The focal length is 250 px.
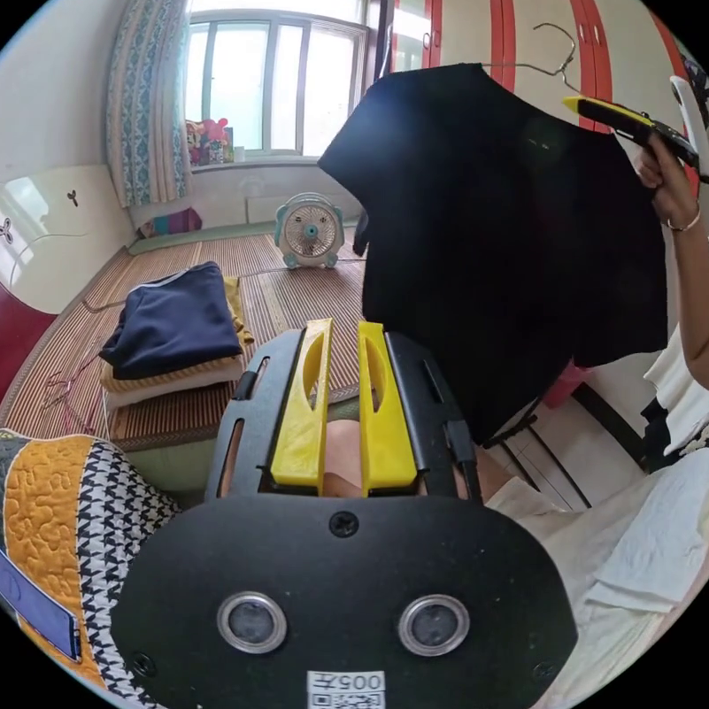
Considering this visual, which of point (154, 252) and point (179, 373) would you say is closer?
point (179, 373)

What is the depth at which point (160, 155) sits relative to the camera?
99.3cm

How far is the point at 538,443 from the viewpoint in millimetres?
1063

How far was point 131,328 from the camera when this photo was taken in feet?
1.186

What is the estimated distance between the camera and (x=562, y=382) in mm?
1103

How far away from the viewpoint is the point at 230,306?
0.561 meters

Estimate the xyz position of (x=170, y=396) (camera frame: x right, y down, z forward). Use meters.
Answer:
(-0.444, 0.109, 0.502)

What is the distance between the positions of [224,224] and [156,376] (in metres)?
1.755

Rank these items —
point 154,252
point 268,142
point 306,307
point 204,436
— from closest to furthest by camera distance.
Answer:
1. point 204,436
2. point 306,307
3. point 154,252
4. point 268,142

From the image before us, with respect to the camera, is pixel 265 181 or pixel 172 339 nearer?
pixel 172 339

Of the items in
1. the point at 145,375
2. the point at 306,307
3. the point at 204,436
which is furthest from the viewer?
the point at 306,307

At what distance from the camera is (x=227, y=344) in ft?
1.414

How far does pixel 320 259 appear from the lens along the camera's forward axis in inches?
41.51

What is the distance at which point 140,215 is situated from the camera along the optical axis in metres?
1.236

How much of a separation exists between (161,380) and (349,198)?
213.8 centimetres

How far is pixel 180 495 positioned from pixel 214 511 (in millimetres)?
576

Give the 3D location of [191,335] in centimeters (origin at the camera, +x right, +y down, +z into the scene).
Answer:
(-31.9, -3.2, 42.5)

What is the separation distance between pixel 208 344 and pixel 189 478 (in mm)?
283

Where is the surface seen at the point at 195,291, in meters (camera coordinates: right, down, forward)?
(-0.387, -0.147, 0.518)

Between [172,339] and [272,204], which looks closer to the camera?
[172,339]

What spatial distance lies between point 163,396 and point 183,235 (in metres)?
1.576

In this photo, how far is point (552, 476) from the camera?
921mm

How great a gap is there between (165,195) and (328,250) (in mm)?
1355
